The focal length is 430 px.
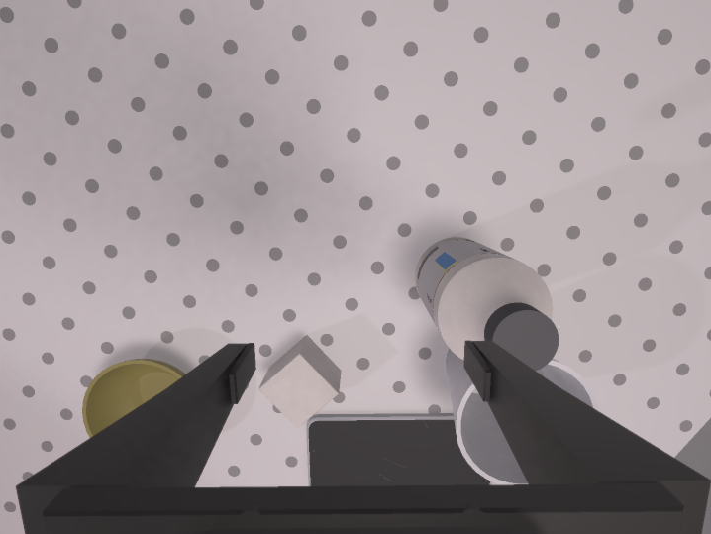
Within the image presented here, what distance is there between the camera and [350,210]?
1.086ft

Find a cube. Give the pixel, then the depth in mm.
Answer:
[301, 381], 312 mm

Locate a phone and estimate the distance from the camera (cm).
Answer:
(386, 451), 35.8 cm

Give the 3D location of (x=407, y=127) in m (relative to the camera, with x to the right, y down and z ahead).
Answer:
(0.039, -0.104, 0.320)

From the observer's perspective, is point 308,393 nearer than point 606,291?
Yes

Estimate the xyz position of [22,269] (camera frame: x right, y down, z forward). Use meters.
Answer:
(-0.267, 0.003, 0.343)

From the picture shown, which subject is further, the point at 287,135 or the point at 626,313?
the point at 626,313

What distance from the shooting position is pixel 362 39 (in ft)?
1.01

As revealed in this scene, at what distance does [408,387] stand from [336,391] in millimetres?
73

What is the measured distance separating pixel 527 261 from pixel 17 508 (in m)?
0.49

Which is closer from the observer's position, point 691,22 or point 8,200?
point 691,22

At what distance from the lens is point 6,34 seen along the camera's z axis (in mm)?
312

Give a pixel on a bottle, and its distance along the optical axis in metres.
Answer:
(486,300), 0.214 metres

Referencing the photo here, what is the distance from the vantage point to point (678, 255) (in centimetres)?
33.4

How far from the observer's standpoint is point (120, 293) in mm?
345

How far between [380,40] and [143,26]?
17.2 centimetres

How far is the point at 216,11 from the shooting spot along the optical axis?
30.7 cm

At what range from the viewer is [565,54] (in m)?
0.31

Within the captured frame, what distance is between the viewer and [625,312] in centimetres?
34.3

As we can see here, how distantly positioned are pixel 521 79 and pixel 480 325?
0.20 meters
